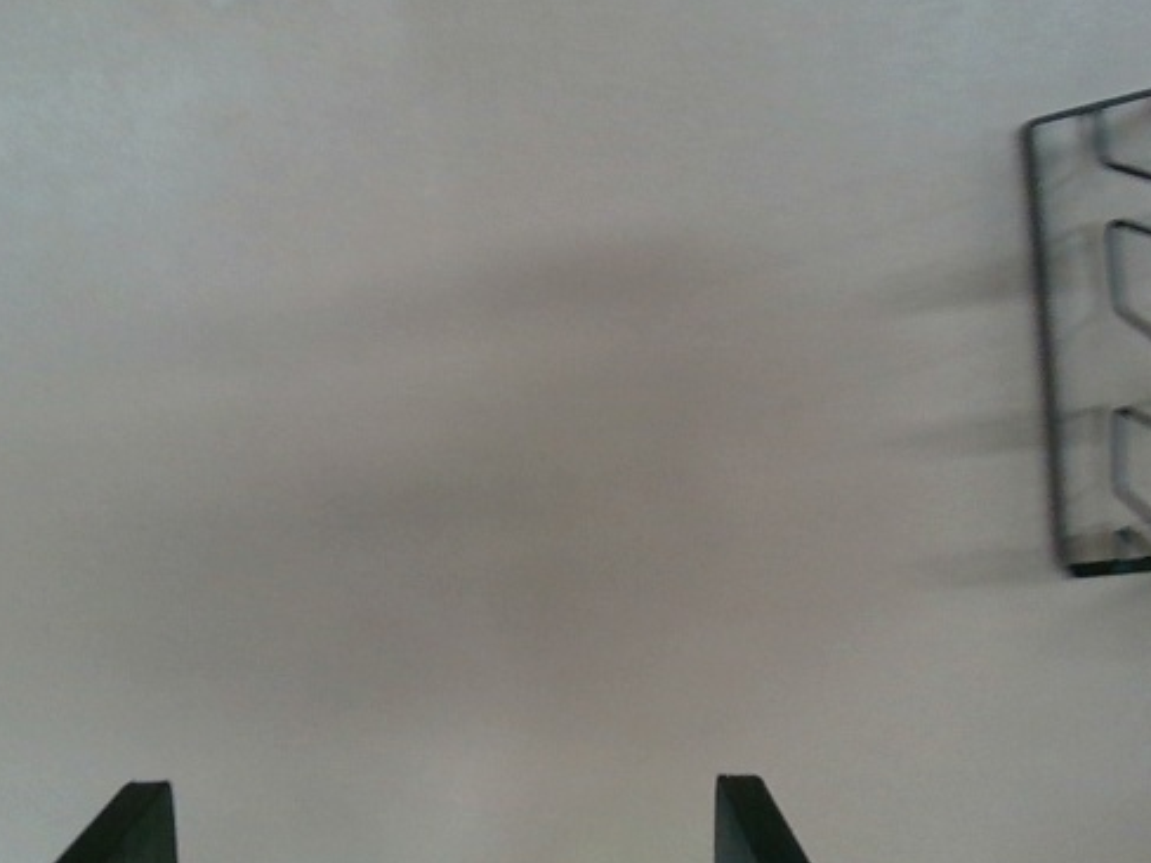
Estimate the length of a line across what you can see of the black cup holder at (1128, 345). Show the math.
Real span ≈ 22.9 cm
Edges: (1136, 93), (1136, 574)
Span in pixels = 574 − 93 = 481 px
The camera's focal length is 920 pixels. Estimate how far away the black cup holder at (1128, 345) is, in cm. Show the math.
Depth = focal length × real span / span in pixels = 920 × 22.9 / 481 = 43.8 cm
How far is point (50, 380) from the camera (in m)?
0.581
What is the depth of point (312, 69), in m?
0.467
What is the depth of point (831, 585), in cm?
50.2
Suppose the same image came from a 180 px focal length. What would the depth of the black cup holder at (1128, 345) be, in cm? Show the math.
Depth = focal length × real span / span in pixels = 180 × 22.9 / 481 = 8.6 cm
